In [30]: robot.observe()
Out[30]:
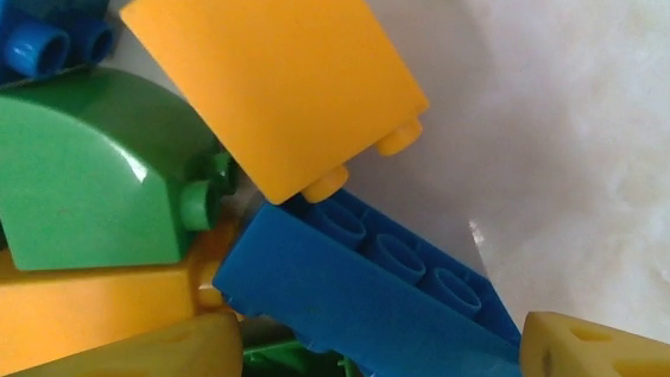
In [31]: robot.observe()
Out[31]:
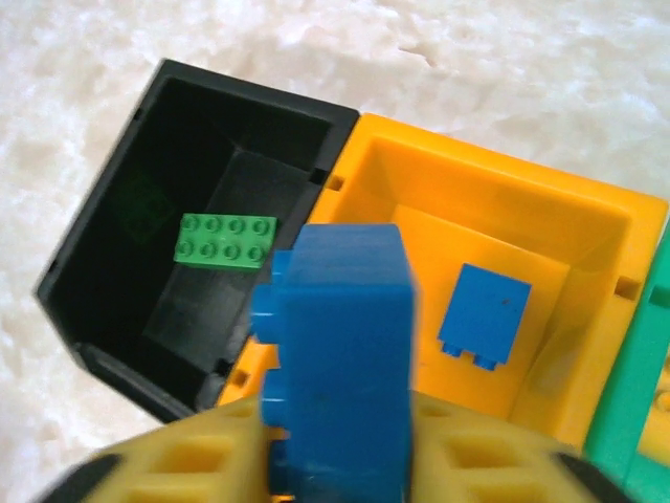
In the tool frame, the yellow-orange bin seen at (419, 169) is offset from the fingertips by one inch to the right, one inch up and five inches forward.
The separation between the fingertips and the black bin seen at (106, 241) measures seven inches.
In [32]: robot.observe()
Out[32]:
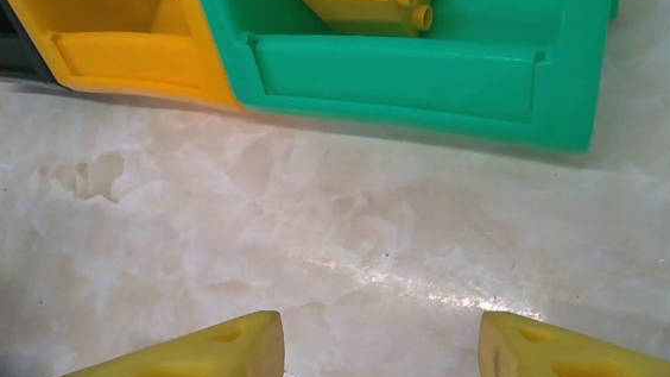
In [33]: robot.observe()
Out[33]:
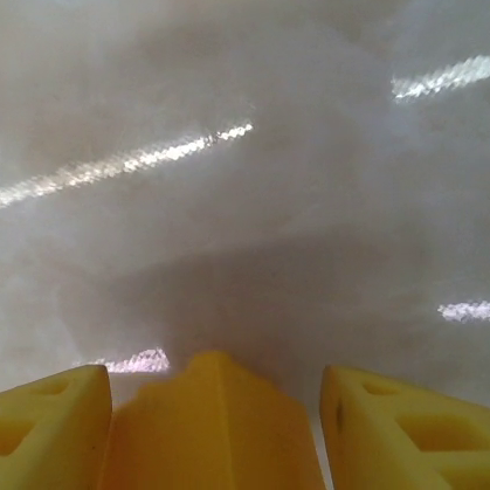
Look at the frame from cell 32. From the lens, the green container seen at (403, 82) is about five inches away.
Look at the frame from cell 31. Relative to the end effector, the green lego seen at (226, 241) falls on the left.
